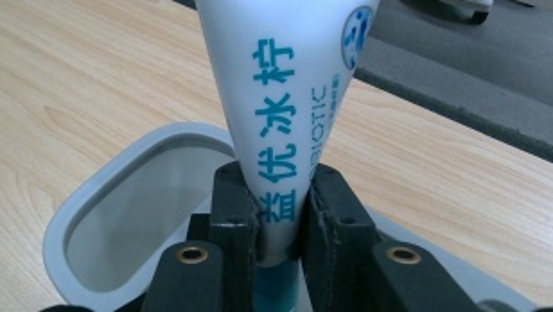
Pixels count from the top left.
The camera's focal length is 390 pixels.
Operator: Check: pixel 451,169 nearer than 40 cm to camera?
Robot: Yes.
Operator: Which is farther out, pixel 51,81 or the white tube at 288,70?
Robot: pixel 51,81
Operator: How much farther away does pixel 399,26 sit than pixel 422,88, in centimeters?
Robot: 22.0
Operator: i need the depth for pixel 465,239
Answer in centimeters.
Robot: 26.6
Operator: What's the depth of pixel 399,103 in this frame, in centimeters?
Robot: 34.5
